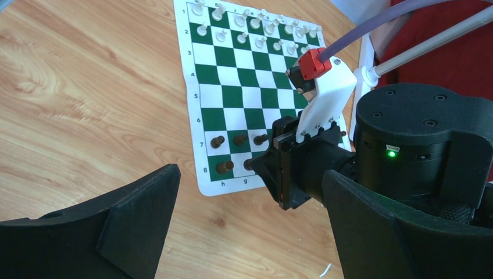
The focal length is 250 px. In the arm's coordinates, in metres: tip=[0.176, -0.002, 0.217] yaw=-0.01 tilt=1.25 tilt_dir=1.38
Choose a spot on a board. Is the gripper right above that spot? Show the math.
Board: at (242, 94)
Spot straight below the gripper: (171, 200)
Gap right in the image: about 0.092 m
Gap up in the image: about 0.179 m
Image right, in the arm's axes = (cos(yaw), sin(yaw)) = (cos(-0.01), sin(-0.01)) = (1.000, -0.010)
Image up, in the arm's axes = (-sin(yaw), cos(yaw)) = (0.010, 1.000)
Move = gap right * image right + gap up * image up = 0.092 * (1.000, -0.010) + 0.179 * (0.010, 1.000) = (0.094, 0.178) m
Target = tip + move = (0.176, -0.002) + (0.094, 0.178) = (0.270, 0.176) m
Length of the move = sqrt(0.094^2 + 0.178^2) = 0.201 m
Lined up (within 0.02 m)? 0.201 >= 0.02, so no
